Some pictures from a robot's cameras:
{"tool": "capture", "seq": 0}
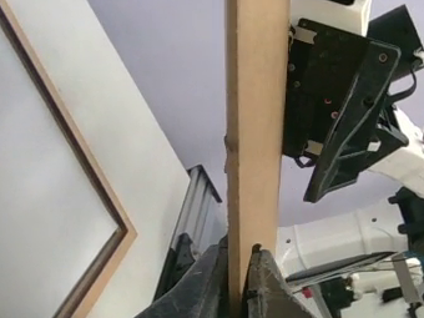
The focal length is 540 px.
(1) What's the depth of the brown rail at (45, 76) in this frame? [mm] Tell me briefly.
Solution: Roughly 668 mm from the viewpoint.
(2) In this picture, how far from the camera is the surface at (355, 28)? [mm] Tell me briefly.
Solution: Close to 395 mm.
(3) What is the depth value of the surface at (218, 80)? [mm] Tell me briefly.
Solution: 975 mm from the camera.
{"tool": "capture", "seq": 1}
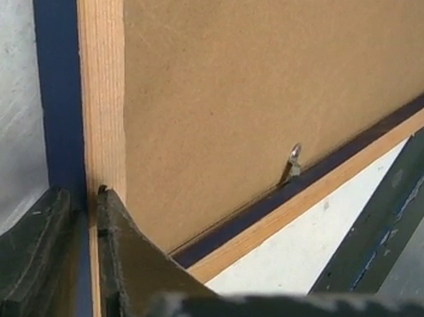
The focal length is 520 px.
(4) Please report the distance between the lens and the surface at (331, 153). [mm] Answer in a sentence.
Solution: That's 288 mm.
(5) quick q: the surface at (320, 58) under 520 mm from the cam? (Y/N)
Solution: Y
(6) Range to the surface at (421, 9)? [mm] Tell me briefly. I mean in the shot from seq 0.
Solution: Close to 887 mm.
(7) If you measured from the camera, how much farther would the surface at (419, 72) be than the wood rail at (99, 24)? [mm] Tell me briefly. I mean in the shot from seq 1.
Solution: Approximately 223 mm.
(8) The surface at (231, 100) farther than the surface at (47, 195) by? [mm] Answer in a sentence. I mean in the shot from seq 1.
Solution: My estimate is 71 mm.
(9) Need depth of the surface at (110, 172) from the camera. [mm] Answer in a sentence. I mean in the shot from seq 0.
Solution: It's 742 mm away.
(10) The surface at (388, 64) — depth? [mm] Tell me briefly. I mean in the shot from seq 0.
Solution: Close to 365 mm.
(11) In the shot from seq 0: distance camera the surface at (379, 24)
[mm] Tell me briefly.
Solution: Roughly 444 mm.
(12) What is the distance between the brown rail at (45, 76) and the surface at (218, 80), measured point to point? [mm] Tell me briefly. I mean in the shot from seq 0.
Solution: Approximately 375 mm.
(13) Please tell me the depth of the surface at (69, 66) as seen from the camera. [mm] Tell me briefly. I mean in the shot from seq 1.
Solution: 129 mm, roughly.
